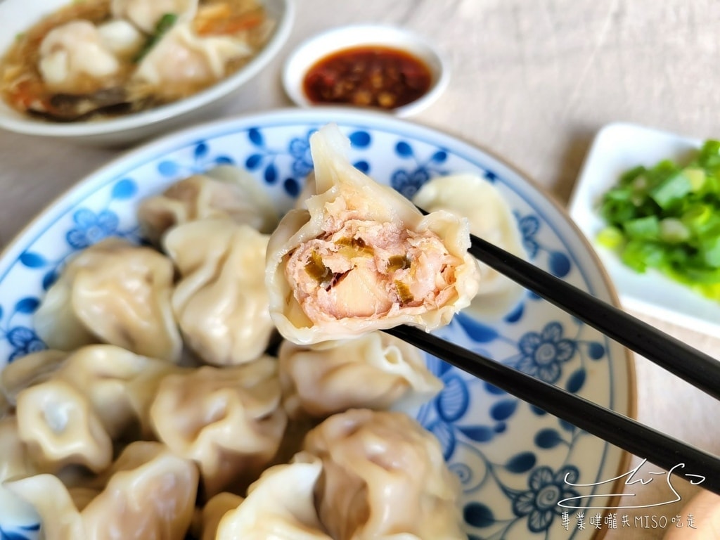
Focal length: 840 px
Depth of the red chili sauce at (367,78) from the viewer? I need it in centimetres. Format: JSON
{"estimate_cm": 45.9}
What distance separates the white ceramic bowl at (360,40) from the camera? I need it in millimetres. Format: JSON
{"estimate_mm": 480}
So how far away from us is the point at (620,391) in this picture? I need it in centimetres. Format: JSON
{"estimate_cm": 30.4}
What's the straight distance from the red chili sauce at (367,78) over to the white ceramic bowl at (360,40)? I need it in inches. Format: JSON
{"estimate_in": 1.3}
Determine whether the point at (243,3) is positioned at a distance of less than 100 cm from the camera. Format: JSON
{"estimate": true}
